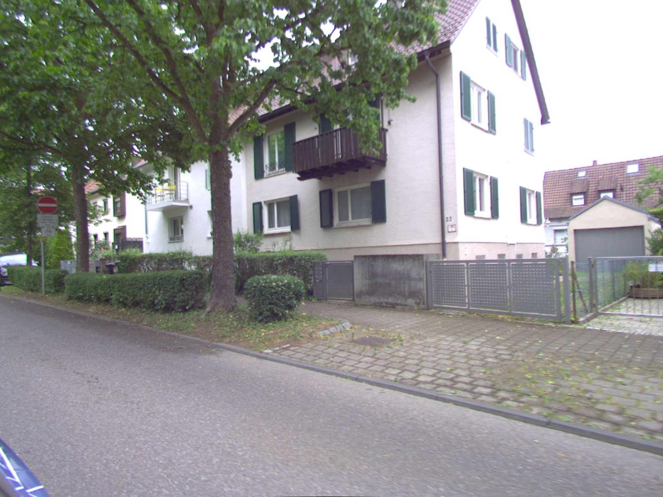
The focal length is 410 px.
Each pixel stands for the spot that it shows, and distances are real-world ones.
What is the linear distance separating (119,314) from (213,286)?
3080mm

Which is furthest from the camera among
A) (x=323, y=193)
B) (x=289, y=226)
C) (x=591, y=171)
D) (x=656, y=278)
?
(x=591, y=171)

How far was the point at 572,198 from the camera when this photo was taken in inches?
1382

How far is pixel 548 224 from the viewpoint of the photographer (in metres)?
18.1

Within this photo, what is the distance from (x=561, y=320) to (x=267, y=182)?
41.5ft

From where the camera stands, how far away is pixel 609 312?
340 inches

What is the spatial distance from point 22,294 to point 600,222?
25.4 meters

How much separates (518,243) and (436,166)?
5.39 meters

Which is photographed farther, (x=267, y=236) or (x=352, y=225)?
(x=267, y=236)

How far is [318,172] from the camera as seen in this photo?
1441cm

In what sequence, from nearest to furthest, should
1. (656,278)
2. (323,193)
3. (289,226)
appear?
(656,278)
(323,193)
(289,226)

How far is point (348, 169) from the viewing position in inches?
522

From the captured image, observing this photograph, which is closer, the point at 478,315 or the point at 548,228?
the point at 478,315

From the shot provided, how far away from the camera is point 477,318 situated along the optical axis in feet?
27.2

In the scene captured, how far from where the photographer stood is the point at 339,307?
10122 millimetres

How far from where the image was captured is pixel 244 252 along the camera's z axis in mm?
16628

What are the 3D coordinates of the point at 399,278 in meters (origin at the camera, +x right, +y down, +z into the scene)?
(1.60, 0.69, 9.73)

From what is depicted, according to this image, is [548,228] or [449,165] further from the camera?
[548,228]

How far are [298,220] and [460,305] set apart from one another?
28.1 feet

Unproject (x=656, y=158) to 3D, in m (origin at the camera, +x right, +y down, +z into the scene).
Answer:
(26.81, -7.24, 34.23)

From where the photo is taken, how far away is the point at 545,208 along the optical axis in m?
18.1

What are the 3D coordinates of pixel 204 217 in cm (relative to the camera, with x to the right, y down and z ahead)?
(-626, -151, 2041)

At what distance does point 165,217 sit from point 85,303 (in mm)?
12357
